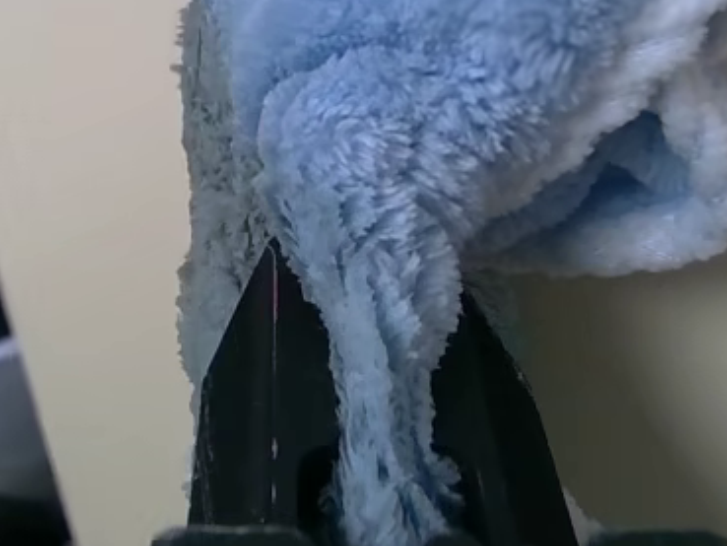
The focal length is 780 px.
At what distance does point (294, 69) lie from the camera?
0.093m

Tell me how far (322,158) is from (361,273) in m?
0.013

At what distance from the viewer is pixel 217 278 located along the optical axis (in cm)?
11.8

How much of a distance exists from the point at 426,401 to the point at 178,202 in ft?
0.335

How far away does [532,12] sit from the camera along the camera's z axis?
86mm

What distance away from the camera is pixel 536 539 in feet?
0.247

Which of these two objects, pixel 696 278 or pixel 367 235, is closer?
pixel 367 235

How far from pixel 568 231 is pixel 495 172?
27 millimetres

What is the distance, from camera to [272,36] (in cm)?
9.5

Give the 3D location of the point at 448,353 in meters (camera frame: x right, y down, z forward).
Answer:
(0.010, 0.009, 0.094)

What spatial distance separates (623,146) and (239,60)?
52 mm

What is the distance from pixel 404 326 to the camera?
0.084 meters

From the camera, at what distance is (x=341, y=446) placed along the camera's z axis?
0.082 meters

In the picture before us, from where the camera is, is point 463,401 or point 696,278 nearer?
point 463,401

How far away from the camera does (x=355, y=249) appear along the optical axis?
0.279 ft

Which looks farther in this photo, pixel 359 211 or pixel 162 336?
pixel 162 336

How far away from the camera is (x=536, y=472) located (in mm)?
83

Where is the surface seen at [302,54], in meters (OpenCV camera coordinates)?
(-0.007, -0.027, 0.093)

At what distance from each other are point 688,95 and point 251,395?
60 millimetres

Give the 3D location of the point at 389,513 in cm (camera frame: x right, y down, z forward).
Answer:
(0.2, 2.3, 7.8)
